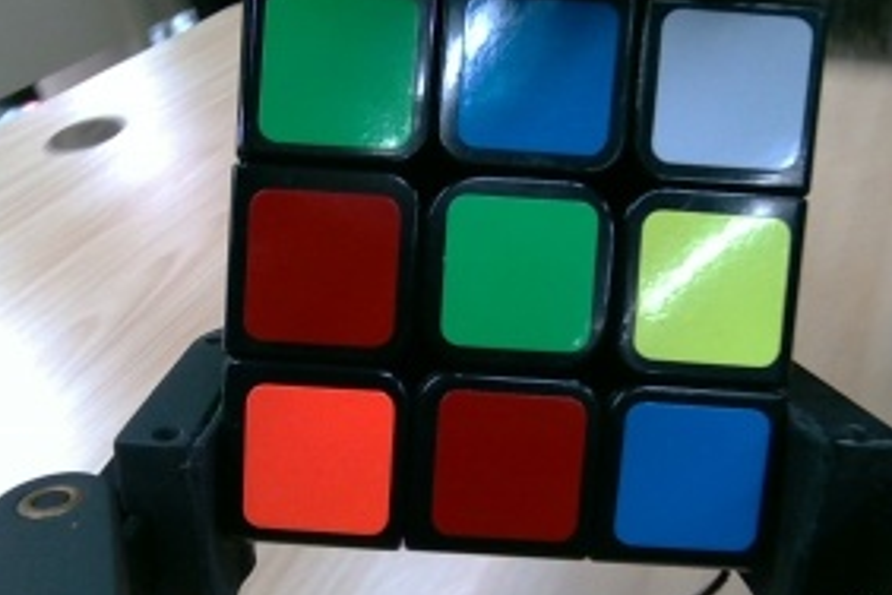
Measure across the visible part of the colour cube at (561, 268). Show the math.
True size ≈ 6.3 cm
Edge pixels: (233, 249), (795, 282)
Size in the image = sqrt((795 - 233)^2 + (282 - 249)^2) = 563 px
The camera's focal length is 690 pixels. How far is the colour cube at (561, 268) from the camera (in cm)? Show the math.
Distance from the camera = focal length * true size / size in the image = 690 * 6.3 / 563 = 7.7 cm
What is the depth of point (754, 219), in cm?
7.6
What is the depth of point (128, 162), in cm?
39.5
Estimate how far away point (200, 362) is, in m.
0.094
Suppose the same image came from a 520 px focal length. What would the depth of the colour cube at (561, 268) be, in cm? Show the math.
Distance from the camera = focal length * true size / size in the image = 520 * 6.3 / 563 = 5.8 cm
